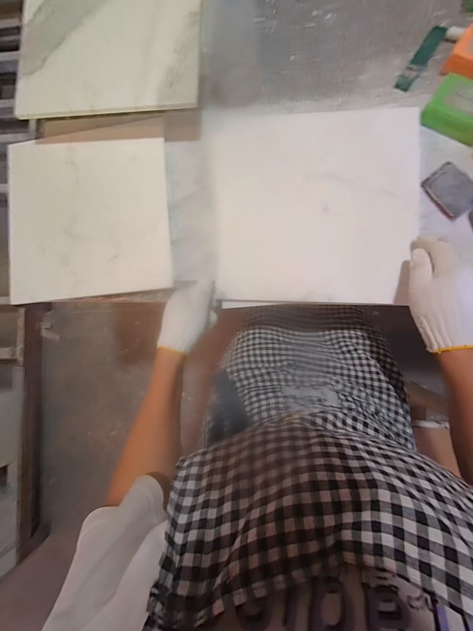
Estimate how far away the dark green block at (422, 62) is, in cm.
41.1
